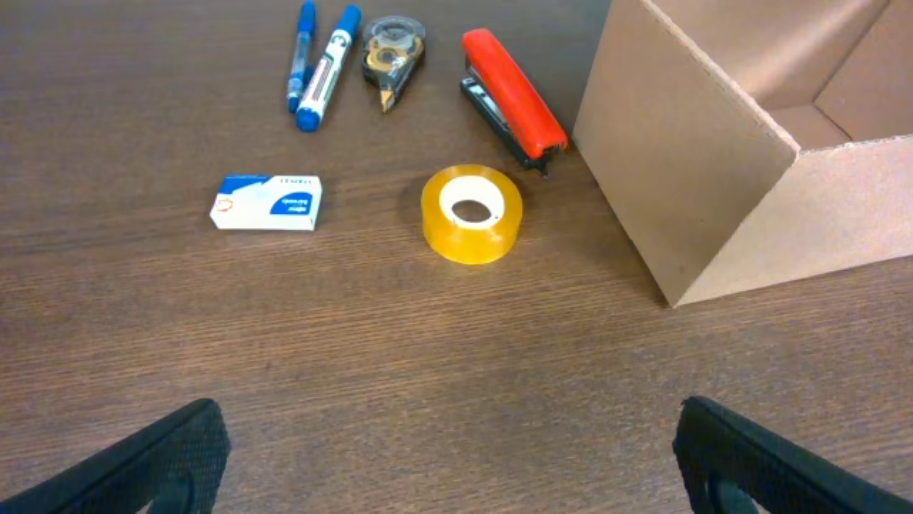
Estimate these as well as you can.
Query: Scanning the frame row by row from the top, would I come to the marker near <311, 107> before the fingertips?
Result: Yes.
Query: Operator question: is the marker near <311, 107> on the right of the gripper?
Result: no
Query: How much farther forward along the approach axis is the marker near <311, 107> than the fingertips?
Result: To be level with the marker near <311, 107>, the gripper must still advance 230 mm.
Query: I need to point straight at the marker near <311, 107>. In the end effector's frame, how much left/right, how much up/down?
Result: The sideways and vertical offset from the gripper's axis to the marker near <311, 107> is 91 mm to the left and 29 mm up.
